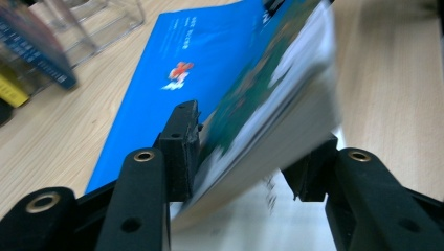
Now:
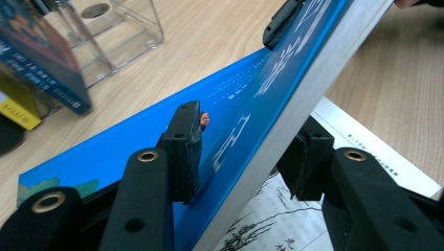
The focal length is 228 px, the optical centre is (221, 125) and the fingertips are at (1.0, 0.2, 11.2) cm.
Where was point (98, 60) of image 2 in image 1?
[83, 42]
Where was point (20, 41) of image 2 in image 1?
[1, 15]
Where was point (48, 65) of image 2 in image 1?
[32, 39]
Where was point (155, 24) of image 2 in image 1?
[136, 7]
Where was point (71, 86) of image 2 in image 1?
[56, 60]
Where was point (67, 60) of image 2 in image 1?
[50, 41]
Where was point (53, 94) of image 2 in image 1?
[38, 67]
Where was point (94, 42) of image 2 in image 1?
[79, 26]
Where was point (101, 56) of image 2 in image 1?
[85, 39]
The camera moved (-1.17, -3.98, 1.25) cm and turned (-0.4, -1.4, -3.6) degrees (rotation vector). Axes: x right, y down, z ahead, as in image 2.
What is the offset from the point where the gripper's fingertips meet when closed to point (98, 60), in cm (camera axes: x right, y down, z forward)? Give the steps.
Match in image 1: (83, 42)
Lens distortion: small
With the camera's turn undone = (83, 42) rotated by (0.4, 1.4, 3.6) degrees = (96, 33)
Shift in y = 33 − 60 = -27 px
Pixels from centre = 33 − 125 = -92 px
Depth = (focal length × move down − pixels from centre × move ahead) / shift = (228 × (-3.98) − (-92) × 1.25) / (-27) = (-907.44 − (-115)) / (-27) = -792.44 / (-27) = 29.3 cm
Right of the camera ≈ -16.0 cm
Down from the camera ≈ -8.5 cm
Offset = (right, down, depth) − fingertips = (-16.0, -8.5, 29.3) − (1.0, 0.2, 11.2) = (-17.0, -8.7, 18.1) cm
If I closed now, would that point be between the fingertips? no
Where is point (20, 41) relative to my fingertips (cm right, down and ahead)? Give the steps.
Match in image 1: (1, 15)
Lens distortion: small
With the camera's turn undone = (1, 15) rotated by (0.4, 1.4, 3.6) degrees = (18, 2)
Shift in y = 2 − 41 = -39 px
Pixels from centre = 2 − 125 = -123 px
Depth = (focal length × move down − pixels from centre × move ahead) / shift = (228 × (-3.98) − (-123) × 1.25) / (-39) = (-907.44 − (-153.75)) / (-39) = -753.69 / (-39) = 19.3 cm
Right of the camera ≈ -17.2 cm
Down from the camera ≈ -7.2 cm
Offset = (right, down, depth) − fingertips = (-17.2, -7.2, 19.3) − (1.0, 0.2, 11.2) = (-18.2, -7.4, 8.1) cm
If I closed now, would that point be between the fingertips? no
